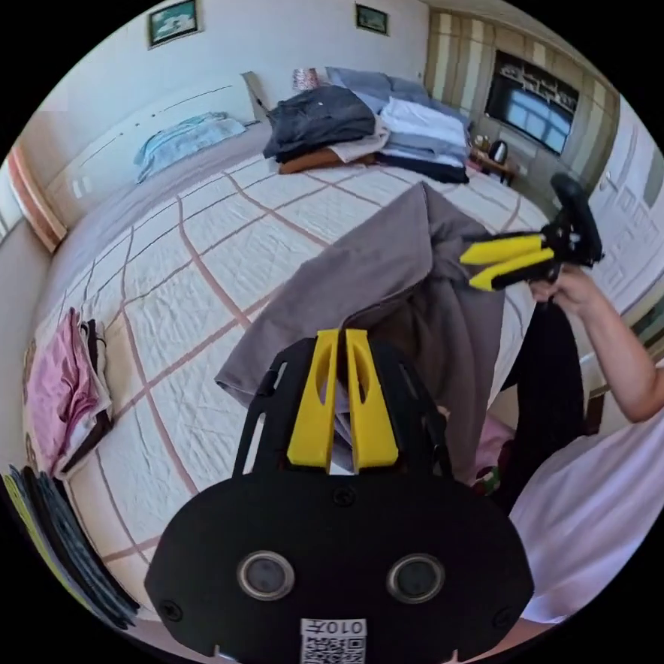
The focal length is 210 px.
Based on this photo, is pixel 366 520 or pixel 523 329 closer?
pixel 366 520

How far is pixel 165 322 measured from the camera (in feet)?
0.94

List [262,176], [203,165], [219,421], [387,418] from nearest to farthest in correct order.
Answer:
1. [387,418]
2. [219,421]
3. [262,176]
4. [203,165]

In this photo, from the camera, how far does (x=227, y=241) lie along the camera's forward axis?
37.3cm

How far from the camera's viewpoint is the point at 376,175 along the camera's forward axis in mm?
503

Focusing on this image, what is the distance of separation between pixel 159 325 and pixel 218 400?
184 mm

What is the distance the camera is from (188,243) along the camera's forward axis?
380mm

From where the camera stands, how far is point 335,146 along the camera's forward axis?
0.47 m

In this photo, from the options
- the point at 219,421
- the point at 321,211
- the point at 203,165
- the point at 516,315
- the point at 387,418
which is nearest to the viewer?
the point at 387,418

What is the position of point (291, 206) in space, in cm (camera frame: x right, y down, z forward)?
(-9.2, -28.0, 42.1)

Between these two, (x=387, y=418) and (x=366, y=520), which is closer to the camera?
(x=366, y=520)

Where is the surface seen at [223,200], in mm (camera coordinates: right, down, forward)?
(-294, -355, 463)

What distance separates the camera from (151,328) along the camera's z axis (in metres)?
0.28

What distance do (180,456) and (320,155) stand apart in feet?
2.42

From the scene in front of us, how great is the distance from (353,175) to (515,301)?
1.704 feet

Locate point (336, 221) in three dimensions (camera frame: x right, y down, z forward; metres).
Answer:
(0.009, -0.218, 0.387)

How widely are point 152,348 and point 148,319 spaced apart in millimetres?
68

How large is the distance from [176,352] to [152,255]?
1.026 feet

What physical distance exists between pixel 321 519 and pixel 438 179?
77.9 centimetres

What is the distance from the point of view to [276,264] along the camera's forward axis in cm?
33.4

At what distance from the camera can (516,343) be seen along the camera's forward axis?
287 millimetres

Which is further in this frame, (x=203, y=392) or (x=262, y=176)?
(x=262, y=176)

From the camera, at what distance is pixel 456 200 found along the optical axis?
1.467ft
